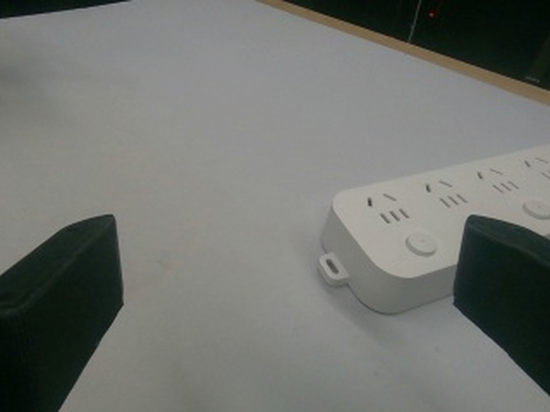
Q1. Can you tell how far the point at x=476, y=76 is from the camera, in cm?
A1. 49.3cm

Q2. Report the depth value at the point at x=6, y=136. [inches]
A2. 11.0in

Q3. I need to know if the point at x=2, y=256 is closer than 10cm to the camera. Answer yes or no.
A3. No

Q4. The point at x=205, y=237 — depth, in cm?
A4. 22.5cm

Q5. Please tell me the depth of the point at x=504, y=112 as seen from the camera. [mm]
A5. 385mm

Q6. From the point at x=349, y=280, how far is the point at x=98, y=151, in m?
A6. 0.207m

